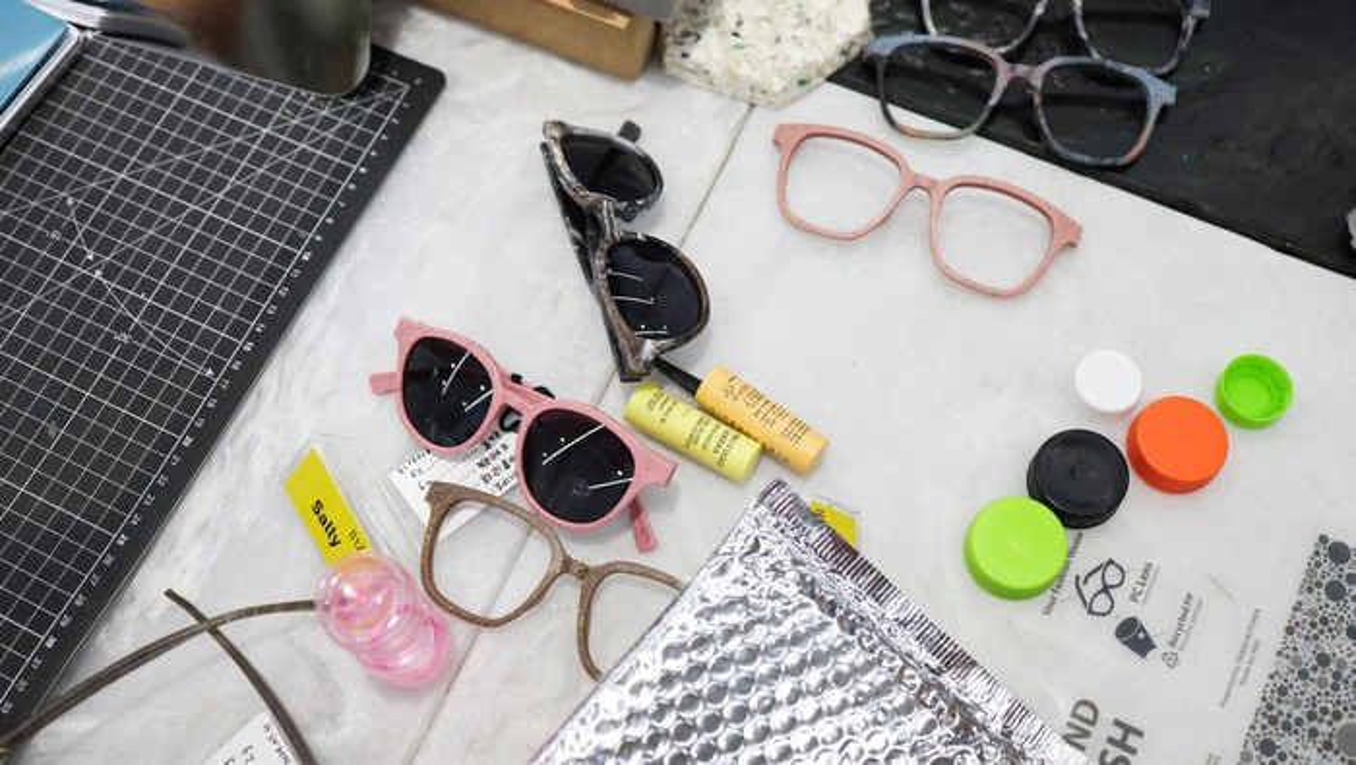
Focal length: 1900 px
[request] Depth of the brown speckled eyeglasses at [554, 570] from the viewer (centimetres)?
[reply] 80.8
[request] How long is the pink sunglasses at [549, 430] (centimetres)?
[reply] 13.3
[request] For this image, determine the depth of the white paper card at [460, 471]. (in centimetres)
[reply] 84.3
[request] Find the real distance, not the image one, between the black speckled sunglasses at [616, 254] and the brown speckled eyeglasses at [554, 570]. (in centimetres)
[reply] 14.6
